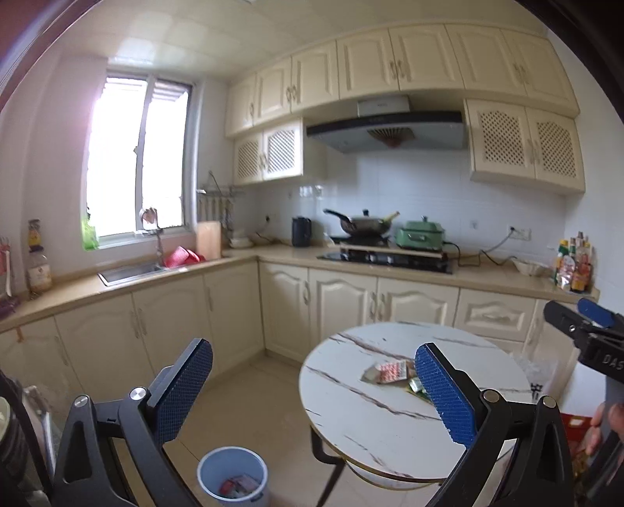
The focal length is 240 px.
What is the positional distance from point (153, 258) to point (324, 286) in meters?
1.165

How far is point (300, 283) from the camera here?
57.82 inches

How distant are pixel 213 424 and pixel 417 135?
6.382 ft

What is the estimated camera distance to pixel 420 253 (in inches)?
44.13

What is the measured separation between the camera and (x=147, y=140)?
1.375 meters

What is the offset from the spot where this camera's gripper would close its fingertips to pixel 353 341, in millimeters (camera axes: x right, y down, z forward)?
(87, 105, 377)

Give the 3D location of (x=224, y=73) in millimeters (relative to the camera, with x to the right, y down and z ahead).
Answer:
(-765, -1766, 1520)

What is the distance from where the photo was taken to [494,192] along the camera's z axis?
1.208 m

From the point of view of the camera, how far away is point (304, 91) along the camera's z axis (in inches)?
53.23

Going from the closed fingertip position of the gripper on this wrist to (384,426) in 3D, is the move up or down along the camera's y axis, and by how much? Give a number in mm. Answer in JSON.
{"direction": "down", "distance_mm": 163}

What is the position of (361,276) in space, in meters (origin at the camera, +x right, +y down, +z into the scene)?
(0.251, 0.007, 1.243)

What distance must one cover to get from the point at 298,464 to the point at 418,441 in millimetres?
863

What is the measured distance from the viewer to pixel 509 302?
85.4 cm

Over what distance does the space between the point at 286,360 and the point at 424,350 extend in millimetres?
1697

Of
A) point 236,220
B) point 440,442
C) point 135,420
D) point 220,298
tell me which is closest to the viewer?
point 135,420

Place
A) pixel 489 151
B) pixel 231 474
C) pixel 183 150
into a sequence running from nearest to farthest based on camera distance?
pixel 231 474 < pixel 489 151 < pixel 183 150

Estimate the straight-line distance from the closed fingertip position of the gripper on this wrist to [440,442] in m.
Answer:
0.259

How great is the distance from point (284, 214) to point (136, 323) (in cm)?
152.2

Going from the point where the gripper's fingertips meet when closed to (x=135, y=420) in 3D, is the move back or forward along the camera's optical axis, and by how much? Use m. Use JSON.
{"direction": "back", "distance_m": 0.079}

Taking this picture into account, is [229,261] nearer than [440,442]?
No

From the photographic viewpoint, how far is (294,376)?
1.520 m

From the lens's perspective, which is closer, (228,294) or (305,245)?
(228,294)

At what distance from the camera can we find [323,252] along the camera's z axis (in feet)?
5.203

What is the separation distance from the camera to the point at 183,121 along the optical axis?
1.587 metres

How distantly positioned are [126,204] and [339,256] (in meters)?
1.523

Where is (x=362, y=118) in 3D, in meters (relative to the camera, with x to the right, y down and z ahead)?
(0.275, -0.861, 1.141)
